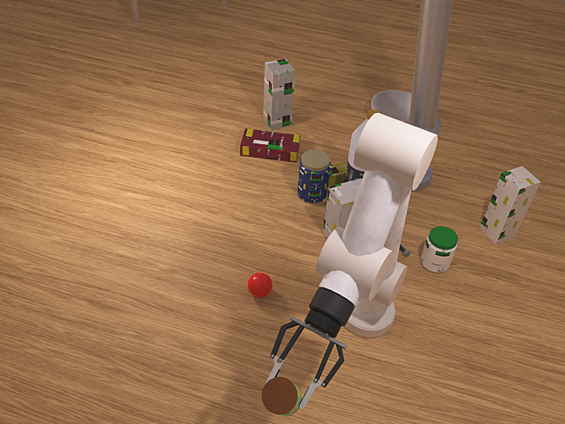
[request] Between the jar located at <313, 176> and the box located at <278, 94>, how far is it?
[reply] 0.36 meters
[request] Find the real distance, not the image one, between the surface at <323, 41> and the bottle located at <281, 396>.
[reply] 1.71 meters
[request] What depth would a depth sensor at the camera report for the bottle located at <281, 396>?
[reply] 0.97 meters
[request] So which is further, the surface at <323, 41> or the jar located at <313, 176>?
[reply] The surface at <323, 41>
[request] Distance, the surface at <290, 92> to the surface at <88, 87>?
[reply] 0.72 meters
